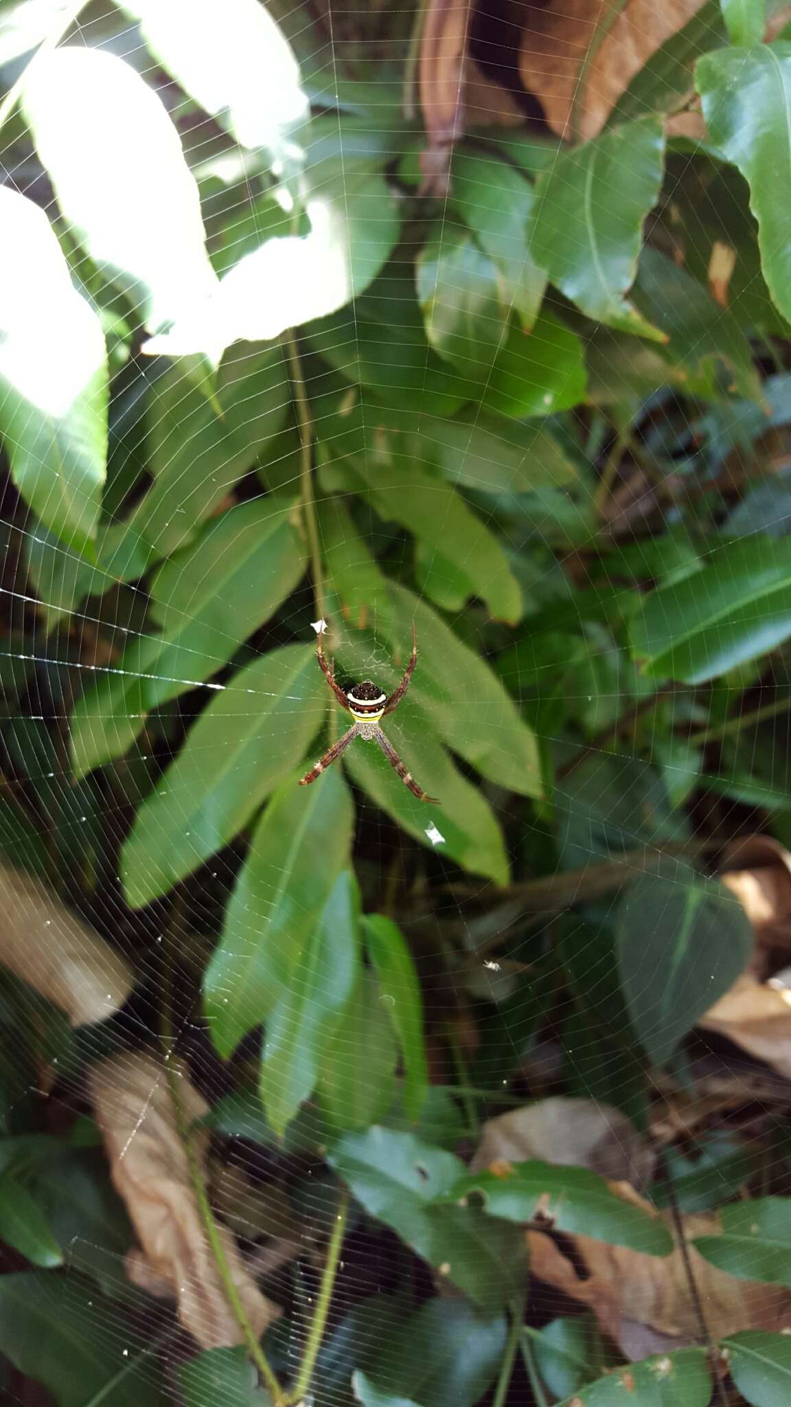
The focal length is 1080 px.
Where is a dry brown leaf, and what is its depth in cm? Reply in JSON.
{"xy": [169, 1197], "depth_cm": 34.6}
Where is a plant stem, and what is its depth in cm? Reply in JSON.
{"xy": [213, 1224], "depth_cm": 34.6}
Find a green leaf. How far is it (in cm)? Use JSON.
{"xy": [121, 178], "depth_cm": 27.4}
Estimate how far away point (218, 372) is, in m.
0.291
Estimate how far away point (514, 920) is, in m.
0.348
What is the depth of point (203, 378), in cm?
28.7
